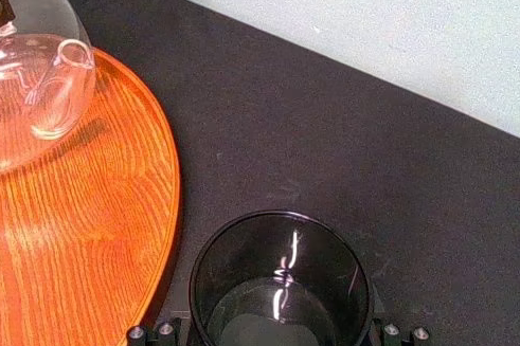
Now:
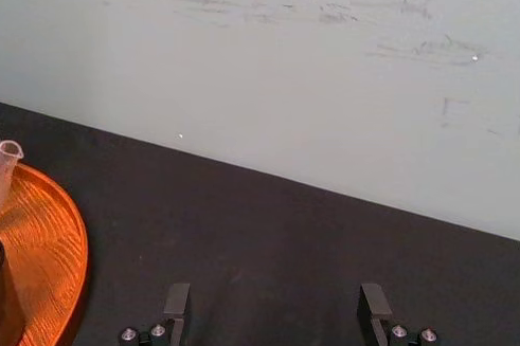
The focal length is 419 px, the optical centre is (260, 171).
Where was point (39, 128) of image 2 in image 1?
[142, 3]
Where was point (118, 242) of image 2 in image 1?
[220, 187]
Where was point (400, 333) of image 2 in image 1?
on the gripper
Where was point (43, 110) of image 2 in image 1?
out of view
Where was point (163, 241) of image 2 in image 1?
[279, 195]
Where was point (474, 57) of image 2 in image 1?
out of view
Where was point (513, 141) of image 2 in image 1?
out of view
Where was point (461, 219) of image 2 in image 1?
out of view
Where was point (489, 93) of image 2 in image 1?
out of view
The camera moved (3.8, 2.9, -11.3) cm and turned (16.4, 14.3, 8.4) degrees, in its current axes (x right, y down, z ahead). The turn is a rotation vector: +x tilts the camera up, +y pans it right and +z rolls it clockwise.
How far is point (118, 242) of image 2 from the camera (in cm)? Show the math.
In image 1: (220, 187)
Lens distortion: small
Without the rotation = (220, 187) rotated by (-16.4, -14.3, -8.4) degrees = (116, 332)
Disparity in y = 332 - 242 = 90 px
Pixels from centre = 332 - 171 = 161 px
Depth = (focal length · move down - pixels from centre · move ahead) / disparity = (419 · 2.9 - 161 · (-11.3)) / 90 = (1215.1 - (-1819.3)) / 90 = 3034.4 / 90 = 33.7 cm
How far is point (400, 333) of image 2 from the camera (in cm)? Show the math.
In image 1: it moves with the camera, so can't triangulate
Depth ≈ 15.0 cm
